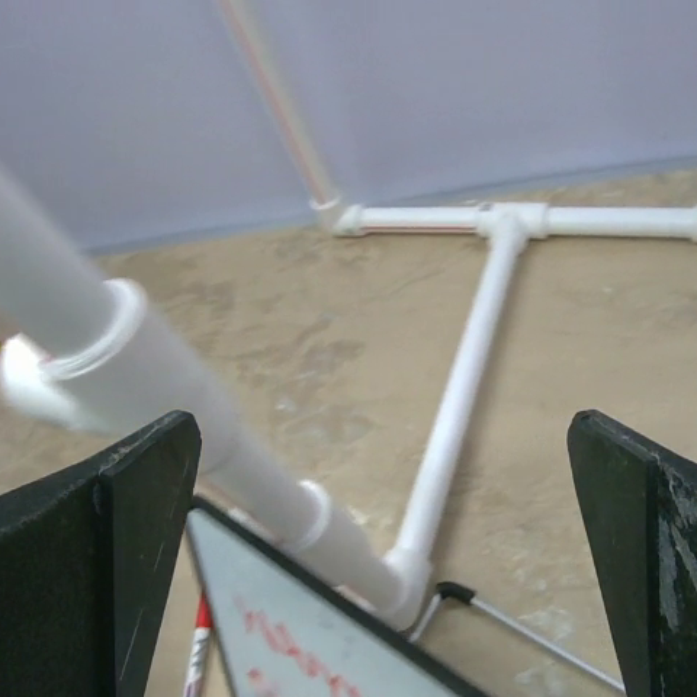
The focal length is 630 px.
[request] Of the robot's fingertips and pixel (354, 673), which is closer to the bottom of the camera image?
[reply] pixel (354, 673)
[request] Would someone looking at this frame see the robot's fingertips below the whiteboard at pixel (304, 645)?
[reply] no
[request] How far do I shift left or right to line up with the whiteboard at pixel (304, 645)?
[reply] 0.034 m to the left
